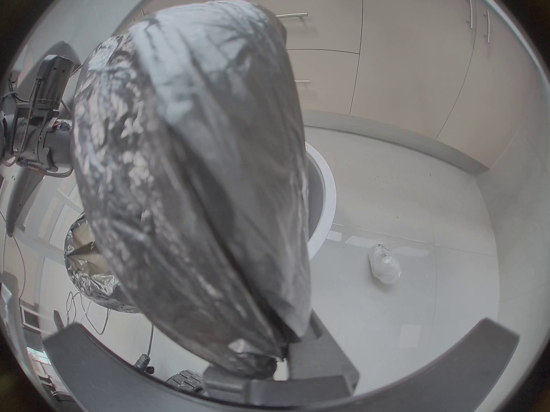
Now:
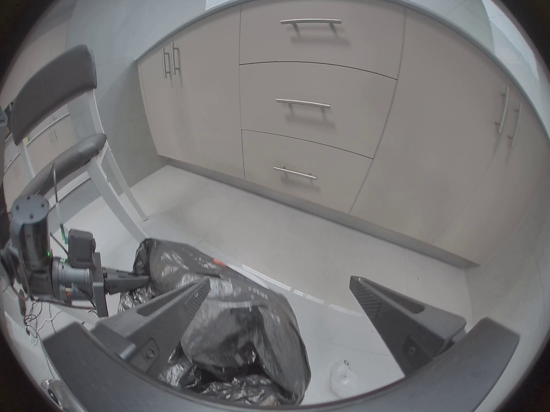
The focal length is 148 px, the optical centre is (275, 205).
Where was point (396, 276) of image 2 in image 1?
[408, 172]
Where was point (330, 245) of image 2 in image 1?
[337, 148]
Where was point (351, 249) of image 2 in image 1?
[359, 151]
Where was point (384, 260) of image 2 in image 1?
[392, 159]
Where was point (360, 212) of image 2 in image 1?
[360, 111]
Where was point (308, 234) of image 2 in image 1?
[314, 143]
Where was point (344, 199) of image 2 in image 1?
[342, 99]
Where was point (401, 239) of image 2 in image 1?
[405, 141]
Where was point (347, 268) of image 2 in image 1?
[358, 166]
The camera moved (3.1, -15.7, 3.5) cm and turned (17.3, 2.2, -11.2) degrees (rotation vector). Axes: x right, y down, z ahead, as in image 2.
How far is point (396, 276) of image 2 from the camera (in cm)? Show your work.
Match in image 1: (408, 172)
Lens distortion: too large to triangulate
Estimated depth ≈ 43.6 cm
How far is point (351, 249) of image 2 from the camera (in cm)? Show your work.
Match in image 1: (359, 151)
Lens distortion: too large to triangulate
Estimated depth ≈ 53.2 cm
